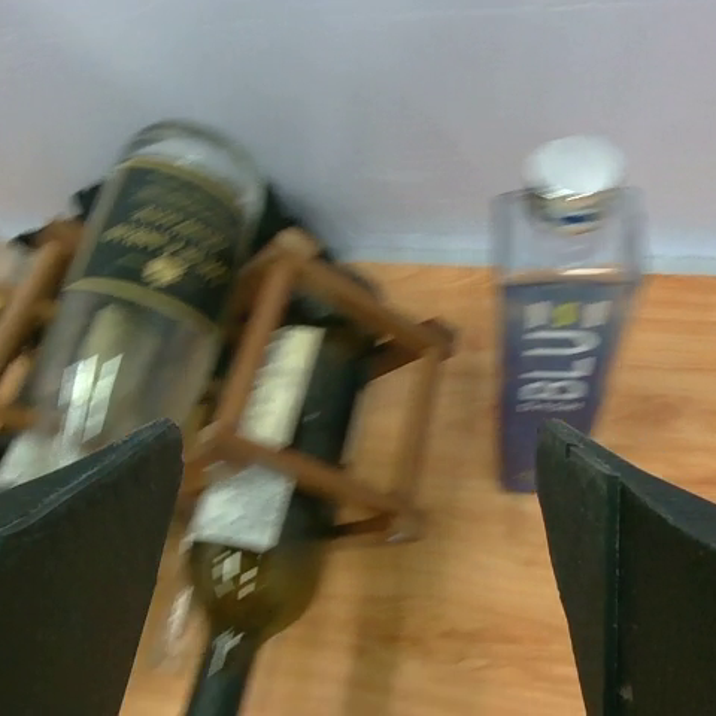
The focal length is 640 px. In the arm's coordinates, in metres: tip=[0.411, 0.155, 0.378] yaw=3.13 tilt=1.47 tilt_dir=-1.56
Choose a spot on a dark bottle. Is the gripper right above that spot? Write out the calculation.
Dark bottle: pixel (263, 525)
Spot straight below the gripper: (453, 670)
Gap right in the image ≈ -0.079 m
Gap up in the image ≈ 0.040 m
Image right, in the arm's axes = (cos(yaw), sin(yaw)) = (cos(3.13), sin(3.13)) = (-1.000, 0.012)
Image up, in the arm's axes = (-sin(yaw), cos(yaw)) = (-0.012, -1.000)
Move = gap right × image right + gap up × image up = -0.079 × (-1.000, 0.012) + 0.040 × (-0.012, -1.000) = (0.079, -0.041) m
New position = tip + move = (0.411, 0.155) + (0.079, -0.041) = (0.490, 0.114) m
Distance to move = √(0.079² + (-0.041)²) = 0.089 m
Lined up (within 0.02 m)? 0.089 ≥ 0.02, so no
